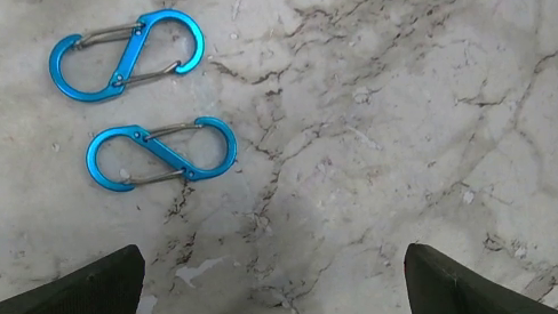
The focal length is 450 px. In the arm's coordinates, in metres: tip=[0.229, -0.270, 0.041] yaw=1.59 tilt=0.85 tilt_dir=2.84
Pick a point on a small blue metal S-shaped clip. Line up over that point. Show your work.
Small blue metal S-shaped clip: at (143, 136)
Going straight down, the gripper lands at: (250, 239)
Offset right in the image ≈ -0.039 m
Offset up in the image ≈ 0.040 m
Image right, in the arm's axes = (cos(yaw), sin(yaw)) = (cos(1.59), sin(1.59)) = (-0.019, 1.000)
Image up, in the arm's axes = (-sin(yaw), cos(yaw)) = (-1.000, -0.019)
Move = offset right * image right + offset up * image up = -0.039 * (-0.019, 1.000) + 0.040 * (-1.000, -0.019) = (-0.039, -0.040) m
New position = tip + move = (0.229, -0.270) + (-0.039, -0.040) = (0.190, -0.310) m
Distance to move = sqrt((-0.039)^2 + (-0.040)^2) = 0.056 m
Lined up before the move (within 0.02 m)? 0.056 >= 0.02, so no
